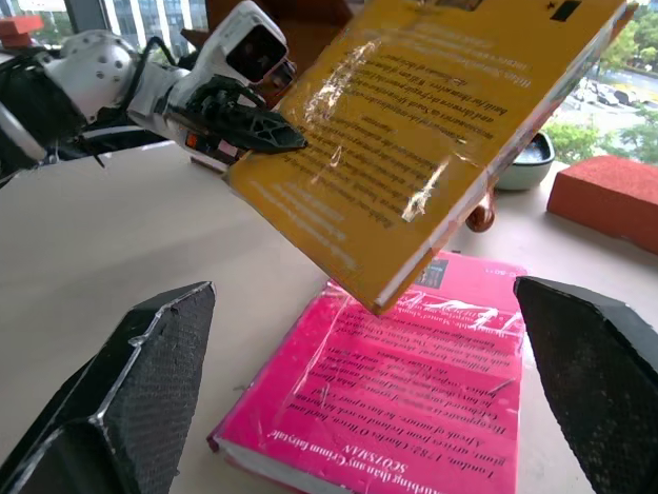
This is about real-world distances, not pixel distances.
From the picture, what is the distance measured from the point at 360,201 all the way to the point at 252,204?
0.265 feet

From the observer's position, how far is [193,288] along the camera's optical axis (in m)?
0.09

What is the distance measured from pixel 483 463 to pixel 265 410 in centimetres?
11.7

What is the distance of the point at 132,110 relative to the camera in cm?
34.2

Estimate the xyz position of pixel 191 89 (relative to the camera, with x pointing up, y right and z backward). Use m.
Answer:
(0.121, -0.106, -0.316)

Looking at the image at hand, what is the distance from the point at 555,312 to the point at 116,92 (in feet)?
1.18

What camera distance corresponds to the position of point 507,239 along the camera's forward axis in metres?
0.44

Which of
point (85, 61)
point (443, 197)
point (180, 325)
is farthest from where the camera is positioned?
point (85, 61)

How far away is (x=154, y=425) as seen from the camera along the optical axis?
0.07m

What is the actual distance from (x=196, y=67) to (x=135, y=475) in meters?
0.32

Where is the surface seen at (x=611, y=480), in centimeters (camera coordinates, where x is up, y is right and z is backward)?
(-3.8, 4.6, -6.7)

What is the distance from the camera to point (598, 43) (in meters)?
0.21

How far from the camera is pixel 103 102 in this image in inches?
13.06

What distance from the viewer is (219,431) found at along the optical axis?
223mm

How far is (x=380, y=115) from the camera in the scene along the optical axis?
0.25 m

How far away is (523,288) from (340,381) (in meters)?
0.17

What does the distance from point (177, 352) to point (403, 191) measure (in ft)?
0.56

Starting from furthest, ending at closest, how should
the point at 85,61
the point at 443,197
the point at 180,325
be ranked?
the point at 85,61 → the point at 443,197 → the point at 180,325

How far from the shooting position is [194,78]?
31.9 cm

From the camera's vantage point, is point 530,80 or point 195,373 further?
point 530,80

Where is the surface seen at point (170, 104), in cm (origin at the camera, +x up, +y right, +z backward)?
(11.1, -12.4, -32.1)

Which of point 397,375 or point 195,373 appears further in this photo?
point 397,375

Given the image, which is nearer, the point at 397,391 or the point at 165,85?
the point at 397,391
